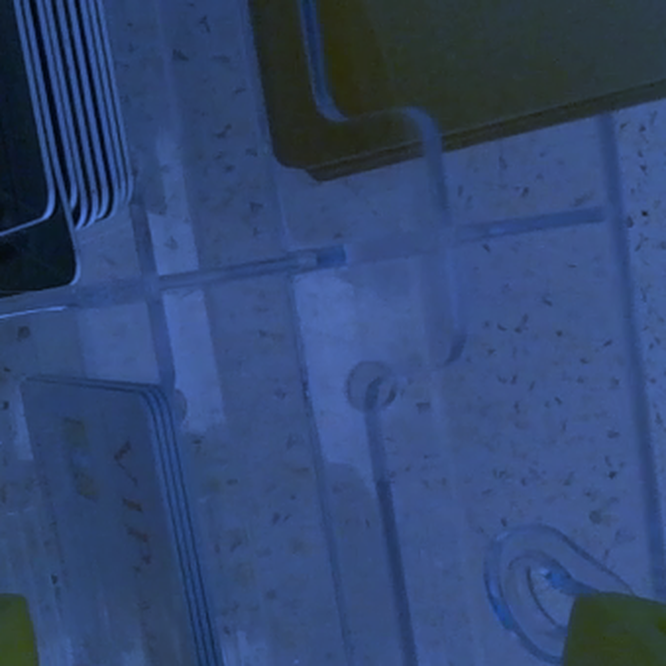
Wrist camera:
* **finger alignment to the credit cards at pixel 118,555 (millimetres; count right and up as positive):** -23, 4
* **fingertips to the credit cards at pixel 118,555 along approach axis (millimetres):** 9
